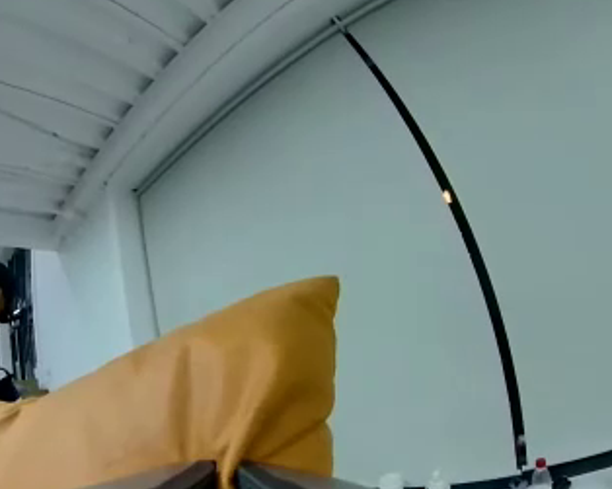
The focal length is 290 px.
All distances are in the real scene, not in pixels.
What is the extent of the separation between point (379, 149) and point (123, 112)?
1665 millimetres

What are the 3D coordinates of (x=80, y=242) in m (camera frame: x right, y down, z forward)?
(-1.854, -0.110, 2.034)

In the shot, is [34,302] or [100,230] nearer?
[100,230]

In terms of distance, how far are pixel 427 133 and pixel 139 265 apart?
1.787 metres

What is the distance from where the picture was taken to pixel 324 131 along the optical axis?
1.408 meters

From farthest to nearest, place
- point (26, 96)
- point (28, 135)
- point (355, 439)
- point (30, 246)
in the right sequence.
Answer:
point (30, 246) > point (28, 135) > point (26, 96) > point (355, 439)

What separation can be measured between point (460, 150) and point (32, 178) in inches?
109.16

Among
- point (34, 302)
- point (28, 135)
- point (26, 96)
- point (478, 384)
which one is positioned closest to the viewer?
point (478, 384)

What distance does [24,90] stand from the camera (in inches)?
48.76

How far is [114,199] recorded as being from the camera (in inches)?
72.85

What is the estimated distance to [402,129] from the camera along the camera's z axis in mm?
1248

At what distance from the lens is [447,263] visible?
1.080 m

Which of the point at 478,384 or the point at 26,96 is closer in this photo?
the point at 478,384

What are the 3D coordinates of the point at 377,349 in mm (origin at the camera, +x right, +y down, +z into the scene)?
(291, 397, 1120)

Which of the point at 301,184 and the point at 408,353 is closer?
the point at 408,353

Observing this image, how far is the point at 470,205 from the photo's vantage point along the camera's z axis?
3.545 feet

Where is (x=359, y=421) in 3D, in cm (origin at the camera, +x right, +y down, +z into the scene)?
(25.0, 69.8, 107.3)

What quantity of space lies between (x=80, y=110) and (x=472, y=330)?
2425mm

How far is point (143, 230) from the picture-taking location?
1937mm

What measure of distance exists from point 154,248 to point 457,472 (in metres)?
2.062

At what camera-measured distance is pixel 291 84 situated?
154.1 centimetres

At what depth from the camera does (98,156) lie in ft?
6.220

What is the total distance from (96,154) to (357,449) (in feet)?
8.373
